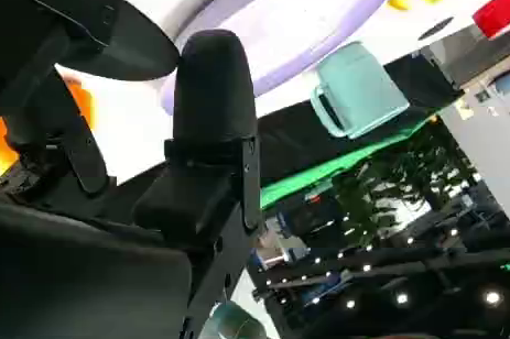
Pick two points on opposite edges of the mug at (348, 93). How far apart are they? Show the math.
Real size ≈ 9.2 cm
Edges: (317, 115), (385, 70)
Size in pixels = √((385 − 317)² + (115 − 70)²) = 82 px
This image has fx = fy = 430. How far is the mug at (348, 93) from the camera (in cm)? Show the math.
Depth = focal length × real size ÷ size in pixels = 430 × 9.2 ÷ 82 = 48.2 cm
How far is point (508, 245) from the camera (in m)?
3.762
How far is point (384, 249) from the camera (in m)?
4.355
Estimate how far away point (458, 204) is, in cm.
399.7
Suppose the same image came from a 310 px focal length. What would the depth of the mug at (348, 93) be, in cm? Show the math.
Depth = focal length × real size ÷ size in pixels = 310 × 9.2 ÷ 82 = 34.8 cm
